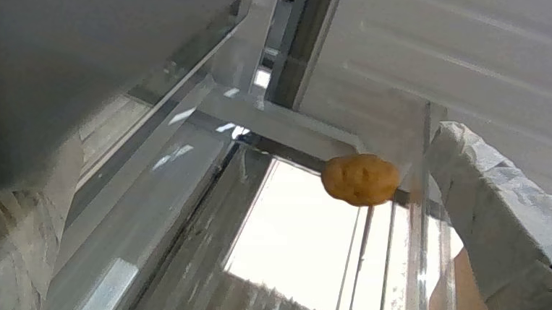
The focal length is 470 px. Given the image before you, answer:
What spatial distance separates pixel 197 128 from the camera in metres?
0.580

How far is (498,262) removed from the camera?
0.337ft

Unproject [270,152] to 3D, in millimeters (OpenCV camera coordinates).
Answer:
(-9, -3, 607)

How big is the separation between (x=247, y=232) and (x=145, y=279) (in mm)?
128

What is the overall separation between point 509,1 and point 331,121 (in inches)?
8.65

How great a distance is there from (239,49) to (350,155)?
0.185 m

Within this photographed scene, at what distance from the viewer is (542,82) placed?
50.4cm

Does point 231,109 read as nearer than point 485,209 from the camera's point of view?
No

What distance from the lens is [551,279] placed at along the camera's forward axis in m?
0.089

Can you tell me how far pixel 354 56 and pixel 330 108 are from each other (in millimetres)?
72

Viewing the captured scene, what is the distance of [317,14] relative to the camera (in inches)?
20.65

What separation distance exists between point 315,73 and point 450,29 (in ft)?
0.485

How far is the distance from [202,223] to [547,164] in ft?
1.247

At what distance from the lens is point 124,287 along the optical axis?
406 millimetres

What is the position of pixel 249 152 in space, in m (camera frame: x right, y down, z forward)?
(-0.036, -0.004, 0.605)

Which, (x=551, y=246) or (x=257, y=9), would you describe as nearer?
(x=551, y=246)

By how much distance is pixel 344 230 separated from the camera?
542mm

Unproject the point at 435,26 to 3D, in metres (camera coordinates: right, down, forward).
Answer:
(0.159, -0.131, 0.501)

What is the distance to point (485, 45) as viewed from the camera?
49.9cm

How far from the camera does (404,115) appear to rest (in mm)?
565
